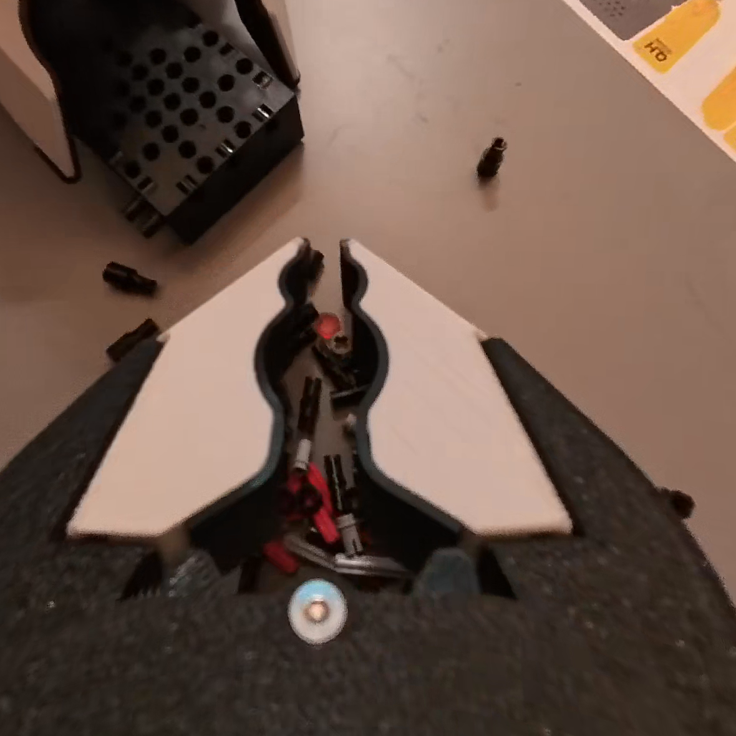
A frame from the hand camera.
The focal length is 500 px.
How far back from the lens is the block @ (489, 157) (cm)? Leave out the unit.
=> 16.1
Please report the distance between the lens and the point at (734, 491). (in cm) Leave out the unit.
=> 16.1
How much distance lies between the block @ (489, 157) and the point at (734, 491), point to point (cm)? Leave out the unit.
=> 12.3
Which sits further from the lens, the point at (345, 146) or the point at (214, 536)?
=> point at (345, 146)
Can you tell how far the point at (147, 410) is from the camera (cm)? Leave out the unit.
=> 8.0
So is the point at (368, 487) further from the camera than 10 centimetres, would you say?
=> nope
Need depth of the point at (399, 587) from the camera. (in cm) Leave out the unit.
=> 14.9
